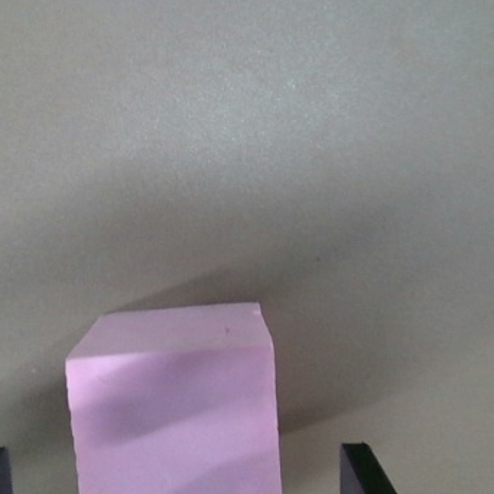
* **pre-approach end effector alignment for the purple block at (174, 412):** left by 0.1 inches / up by 0.3 inches
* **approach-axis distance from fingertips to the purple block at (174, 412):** 0.5 inches
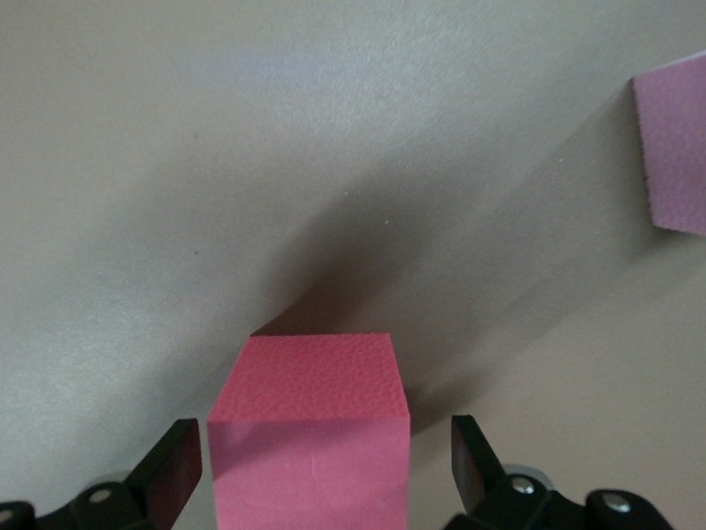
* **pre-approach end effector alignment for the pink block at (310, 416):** left by 0.1 inches / up by 0.9 inches
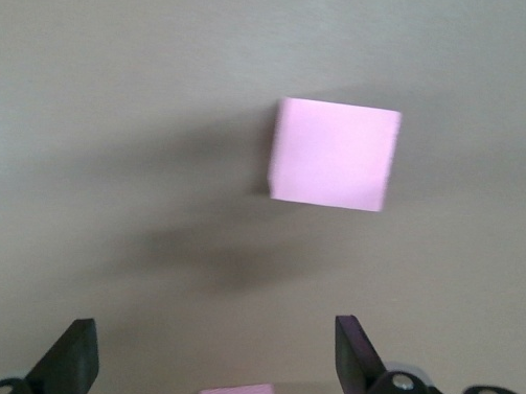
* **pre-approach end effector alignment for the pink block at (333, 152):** right by 2.5 inches / up by 2.5 inches
